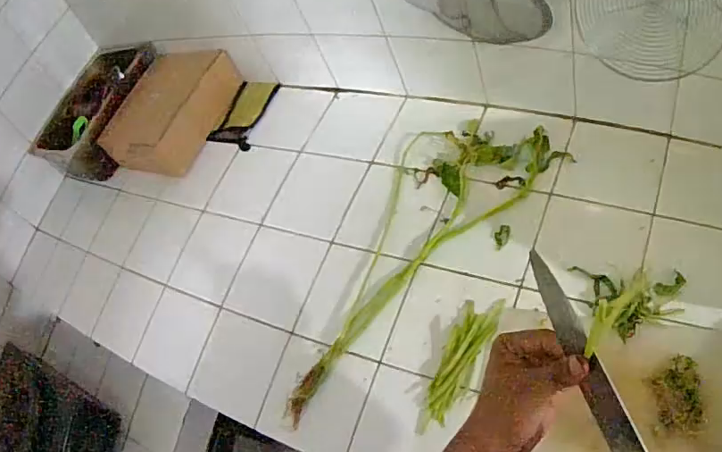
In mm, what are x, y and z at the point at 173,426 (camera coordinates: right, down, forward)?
(-412, 387, 1047)

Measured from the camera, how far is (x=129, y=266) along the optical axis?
1.036 m

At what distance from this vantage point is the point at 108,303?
3.325ft

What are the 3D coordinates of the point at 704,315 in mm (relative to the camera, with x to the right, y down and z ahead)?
(431, 111, 594)

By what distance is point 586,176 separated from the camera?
77.2 centimetres

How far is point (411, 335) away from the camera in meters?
0.729

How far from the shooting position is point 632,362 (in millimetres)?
587

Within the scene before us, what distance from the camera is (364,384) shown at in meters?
0.720

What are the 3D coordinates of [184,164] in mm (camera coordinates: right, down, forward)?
(-375, -128, 1107)

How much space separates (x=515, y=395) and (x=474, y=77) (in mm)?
624

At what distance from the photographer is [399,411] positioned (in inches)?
26.96

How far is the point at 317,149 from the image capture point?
39.45 inches

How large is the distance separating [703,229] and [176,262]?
0.879m

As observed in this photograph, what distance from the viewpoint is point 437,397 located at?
2.223ft
